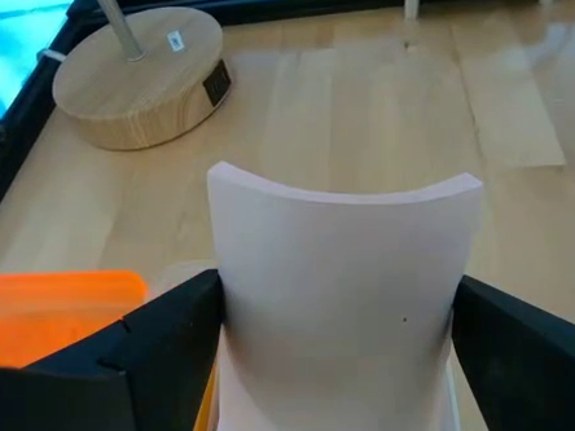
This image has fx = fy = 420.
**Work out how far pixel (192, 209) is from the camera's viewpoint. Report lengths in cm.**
27.3 cm

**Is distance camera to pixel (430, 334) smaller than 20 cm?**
yes

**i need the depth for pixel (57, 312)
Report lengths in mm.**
244 mm

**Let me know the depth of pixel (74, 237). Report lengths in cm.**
27.8 cm

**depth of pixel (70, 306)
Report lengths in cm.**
24.2 cm

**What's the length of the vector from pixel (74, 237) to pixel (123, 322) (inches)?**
9.1 in

